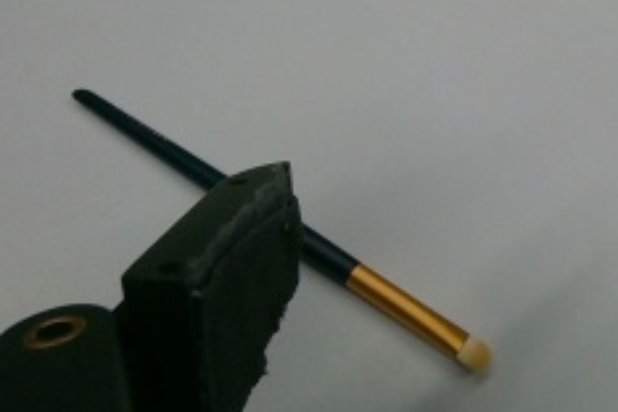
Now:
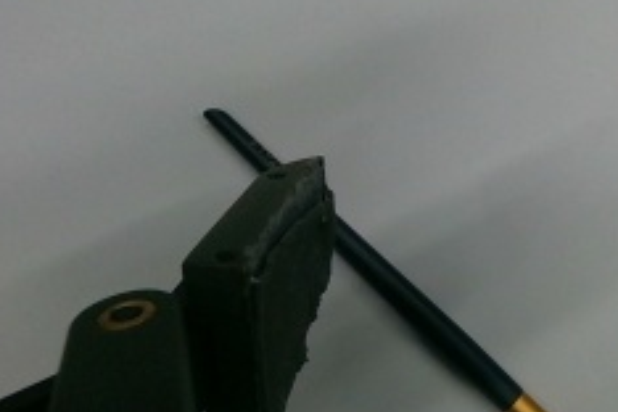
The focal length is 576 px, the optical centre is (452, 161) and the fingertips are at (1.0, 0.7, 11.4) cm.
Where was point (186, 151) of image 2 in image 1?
[56, 126]
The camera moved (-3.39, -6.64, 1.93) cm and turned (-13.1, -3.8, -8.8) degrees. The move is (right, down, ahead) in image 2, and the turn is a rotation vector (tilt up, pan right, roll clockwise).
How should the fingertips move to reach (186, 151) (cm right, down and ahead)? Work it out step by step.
Match in image 1: (56, 126)
Lens distortion: small
Corrected for the turn = (56, 126) rotated by (13.1, 3.8, 8.8) degrees = (111, -65)
Parallax in y = -65 − 151 = -216 px
Pixels from centre = -65 − 161 = -226 px
Depth = (focal length × move down − pixels from centre × move ahead) ÷ parallax = (576 × (-6.64) − (-226) × 1.93) ÷ (-216) = (-3824.64 − (-436.18)) ÷ (-216) = -3388.46 ÷ (-216) = 15.7 cm
Right of the camera = (x − centre x) × depth ÷ focal length = (186 − 452) × 15.7 ÷ 576 = -7.3 cm
Down from the camera = (y − centre y) × depth ÷ focal length = (151 − 161) × 15.7 ÷ 576 = -0.3 cm
From the fingertips = (right, down, depth) − fingertips = (-7.3, -0.3, 15.7) − (1.0, 0.7, 11.4) = (-8.3, -1.0, 4.3) cm
Between the fingers? no
